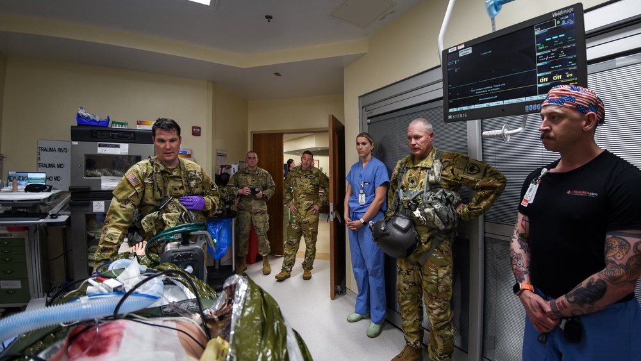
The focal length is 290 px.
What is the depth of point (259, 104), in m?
4.781
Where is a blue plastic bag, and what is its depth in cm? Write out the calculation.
Position in the image: (220, 236)
Edges: (218, 259), (221, 219)
Span in the image = √((221 - 218)² + (259 - 219)²) = 40 px
Actual span ≈ 44.2 cm
Distance from the camera = focal length · actual span / span in the image = 290 · 44.2 / 40 = 320.4 cm
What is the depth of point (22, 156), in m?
3.098
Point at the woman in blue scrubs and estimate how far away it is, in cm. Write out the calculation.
Position in the image: (361, 235)
Edges: (365, 133), (370, 336)
Span in the image = √((370 - 365)² + (336 - 133)²) = 203 px
Actual span ≈ 190.8 cm
Distance from the camera = focal length · actual span / span in the image = 290 · 190.8 / 203 = 272.6 cm
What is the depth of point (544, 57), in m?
1.475
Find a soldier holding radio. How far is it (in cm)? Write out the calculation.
Position in the image: (252, 209)
Edges: (251, 151), (263, 274)
Span in the image = √((263 - 251)² + (274 - 151)²) = 124 px
Actual span ≈ 173.3 cm
Distance from the camera = focal length · actual span / span in the image = 290 · 173.3 / 124 = 405.3 cm
